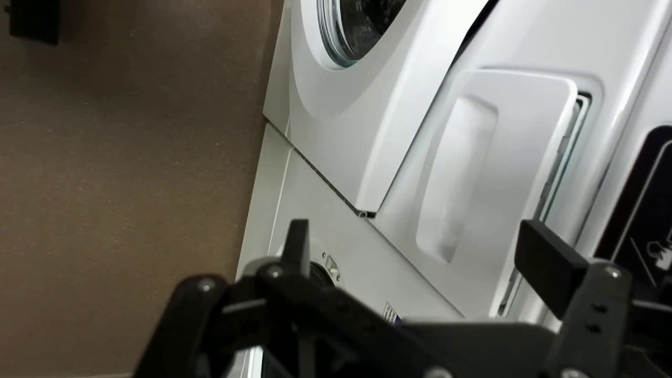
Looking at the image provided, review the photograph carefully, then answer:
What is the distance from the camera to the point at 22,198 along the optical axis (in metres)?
0.728

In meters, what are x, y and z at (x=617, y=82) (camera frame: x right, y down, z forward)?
(0.133, -0.052, 0.185)

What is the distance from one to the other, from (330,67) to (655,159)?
0.334 metres

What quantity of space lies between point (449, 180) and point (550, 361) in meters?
0.211

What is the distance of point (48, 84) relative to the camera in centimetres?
68.1

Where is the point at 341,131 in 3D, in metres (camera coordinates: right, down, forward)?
(0.002, -0.059, 0.383)

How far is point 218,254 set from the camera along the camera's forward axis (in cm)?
90.3

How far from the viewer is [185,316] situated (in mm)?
94

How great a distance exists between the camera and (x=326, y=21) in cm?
48.0

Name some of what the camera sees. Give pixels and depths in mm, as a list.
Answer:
- tray (498, 191): 230 mm

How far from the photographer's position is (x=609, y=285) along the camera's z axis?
0.349ft

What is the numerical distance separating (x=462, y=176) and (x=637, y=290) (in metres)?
0.158

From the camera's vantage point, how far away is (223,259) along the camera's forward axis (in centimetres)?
91.1

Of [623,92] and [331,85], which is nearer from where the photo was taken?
[623,92]

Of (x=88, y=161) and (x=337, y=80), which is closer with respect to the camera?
(x=337, y=80)

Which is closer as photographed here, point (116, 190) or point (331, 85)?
point (331, 85)

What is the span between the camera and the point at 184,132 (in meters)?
0.783

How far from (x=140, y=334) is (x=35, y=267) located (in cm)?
26.4
